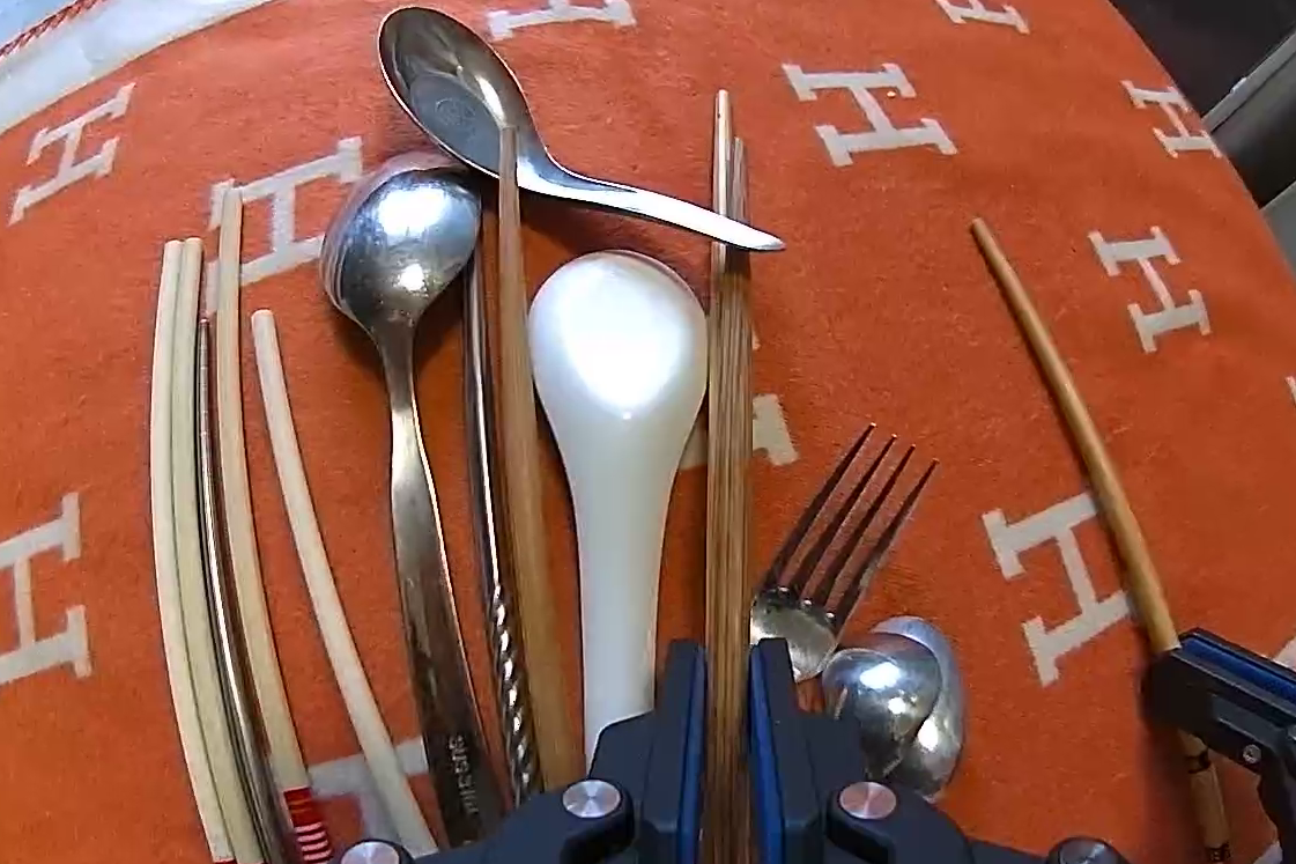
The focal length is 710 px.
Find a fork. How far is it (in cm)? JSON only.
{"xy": [802, 605], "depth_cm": 14.9}
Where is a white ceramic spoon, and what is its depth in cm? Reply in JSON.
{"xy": [615, 327], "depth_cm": 14.2}
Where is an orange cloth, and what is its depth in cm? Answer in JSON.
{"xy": [879, 312], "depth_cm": 17.4}
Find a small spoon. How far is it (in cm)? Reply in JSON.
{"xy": [449, 78], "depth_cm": 15.2}
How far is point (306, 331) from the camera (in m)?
0.144
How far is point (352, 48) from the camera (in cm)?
16.8
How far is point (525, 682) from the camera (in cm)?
13.2
